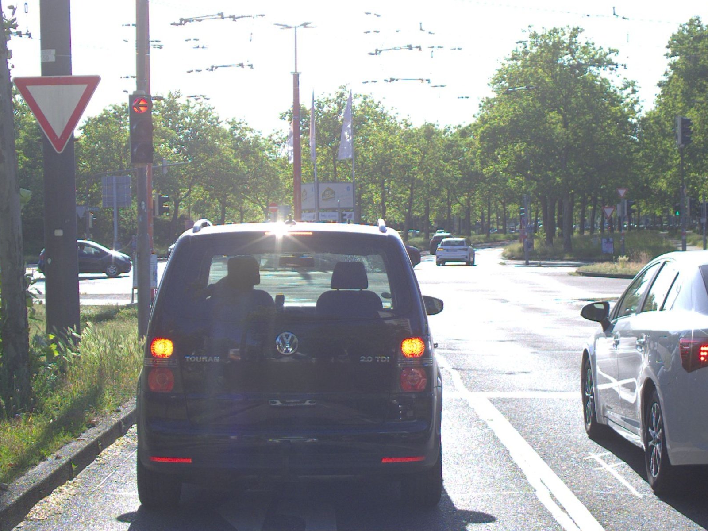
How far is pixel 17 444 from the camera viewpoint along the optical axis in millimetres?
9912

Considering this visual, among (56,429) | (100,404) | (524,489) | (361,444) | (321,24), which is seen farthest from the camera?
(321,24)

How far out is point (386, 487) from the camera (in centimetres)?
828

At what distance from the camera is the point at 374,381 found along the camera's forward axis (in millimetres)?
8078

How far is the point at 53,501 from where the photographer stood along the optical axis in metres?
8.65

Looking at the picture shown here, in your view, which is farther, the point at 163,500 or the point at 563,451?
the point at 563,451

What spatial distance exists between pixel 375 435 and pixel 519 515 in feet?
3.63

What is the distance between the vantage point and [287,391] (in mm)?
8046

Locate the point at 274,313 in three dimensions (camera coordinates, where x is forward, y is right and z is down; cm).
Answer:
(975, -51, 31)

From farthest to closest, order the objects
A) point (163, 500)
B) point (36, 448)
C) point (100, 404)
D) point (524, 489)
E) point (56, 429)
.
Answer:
point (100, 404) → point (56, 429) → point (36, 448) → point (524, 489) → point (163, 500)

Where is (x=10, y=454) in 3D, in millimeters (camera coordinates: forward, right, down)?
(9494, -2153, 1178)

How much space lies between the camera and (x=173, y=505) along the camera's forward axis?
8.31m

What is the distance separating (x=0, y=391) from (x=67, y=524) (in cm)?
365

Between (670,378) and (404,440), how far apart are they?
184cm

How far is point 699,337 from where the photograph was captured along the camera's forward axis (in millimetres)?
8524

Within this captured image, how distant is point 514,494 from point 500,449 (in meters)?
1.95

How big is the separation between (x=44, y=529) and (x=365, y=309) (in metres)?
2.05

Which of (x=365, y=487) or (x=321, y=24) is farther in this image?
(x=321, y=24)

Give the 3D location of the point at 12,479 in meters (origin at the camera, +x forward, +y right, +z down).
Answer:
(8.75, -1.98, 1.23)

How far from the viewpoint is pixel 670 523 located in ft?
27.1

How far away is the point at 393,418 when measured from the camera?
26.2 feet

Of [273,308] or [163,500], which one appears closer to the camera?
[163,500]

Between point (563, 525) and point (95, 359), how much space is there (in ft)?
20.8
